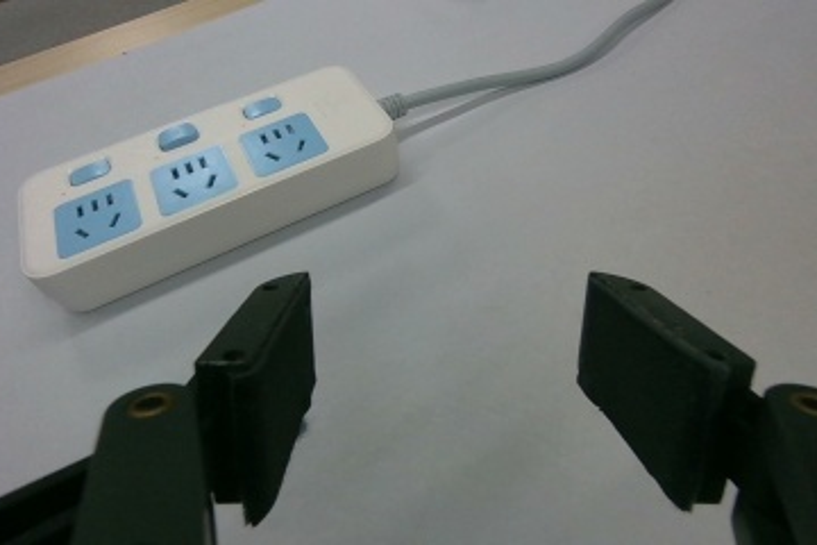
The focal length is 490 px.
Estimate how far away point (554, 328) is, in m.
0.193
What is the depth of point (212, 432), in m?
0.071
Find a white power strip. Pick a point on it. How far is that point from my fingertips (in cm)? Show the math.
Where the fingertips would meet: at (450, 305), depth ≈ 11.4 cm
White power strip: at (139, 210), depth ≈ 20.6 cm
Forward = object depth - fingertip depth = 20.6 - 11.4 = 9.2 cm
Right of the fingertips ≈ -12.3 cm
Down from the fingertips ≈ -3.4 cm
Total distance = √(forward² + right² + down²) = √(9.2² + (-12.3)² + (-3.4)²) = 15.7 cm
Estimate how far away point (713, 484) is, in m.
0.073
